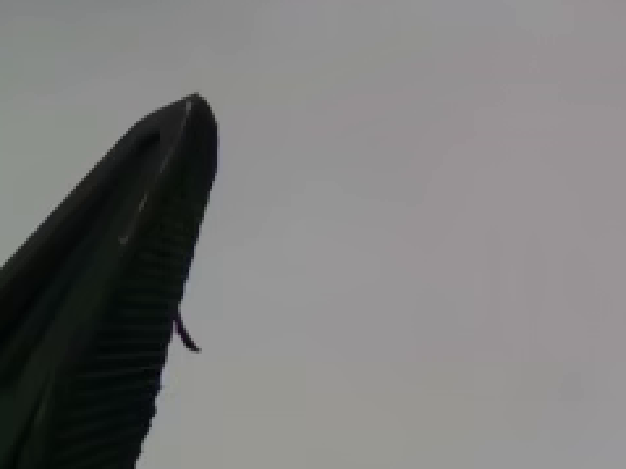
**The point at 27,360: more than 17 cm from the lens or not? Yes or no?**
No

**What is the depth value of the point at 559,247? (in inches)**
11.8 in

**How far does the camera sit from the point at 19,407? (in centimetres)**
7.3 cm

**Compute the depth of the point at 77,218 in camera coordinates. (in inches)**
3.6 in

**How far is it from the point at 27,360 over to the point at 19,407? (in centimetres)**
0.6 cm

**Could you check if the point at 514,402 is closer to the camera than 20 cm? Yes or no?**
No

